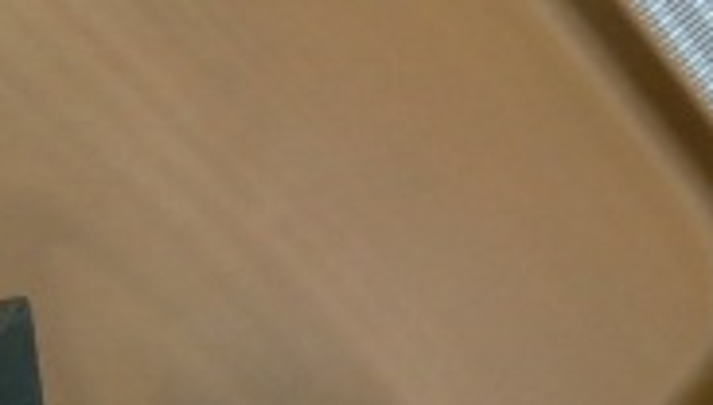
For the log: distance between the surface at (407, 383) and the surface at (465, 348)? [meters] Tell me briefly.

0.014 metres

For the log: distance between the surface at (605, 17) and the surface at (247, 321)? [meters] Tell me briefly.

0.099 metres

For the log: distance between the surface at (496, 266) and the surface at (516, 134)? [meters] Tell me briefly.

0.028 metres

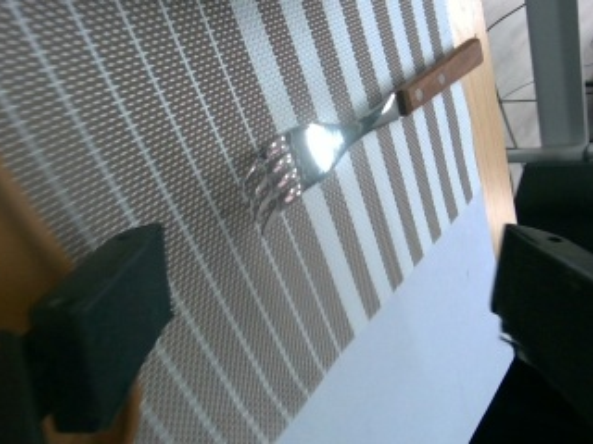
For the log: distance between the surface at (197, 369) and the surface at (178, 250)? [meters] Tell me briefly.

0.042 metres

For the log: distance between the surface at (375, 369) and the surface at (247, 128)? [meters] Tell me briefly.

0.139 metres

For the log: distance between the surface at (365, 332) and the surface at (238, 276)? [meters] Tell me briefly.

0.085 metres

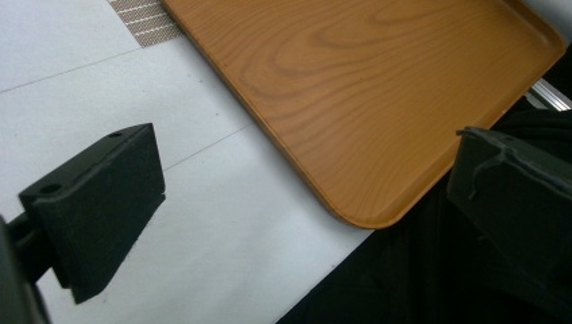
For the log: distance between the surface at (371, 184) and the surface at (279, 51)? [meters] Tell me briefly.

0.126 metres

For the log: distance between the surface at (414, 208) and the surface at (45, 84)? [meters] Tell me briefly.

0.268 metres

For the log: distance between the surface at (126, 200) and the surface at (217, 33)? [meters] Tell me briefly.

0.191 metres

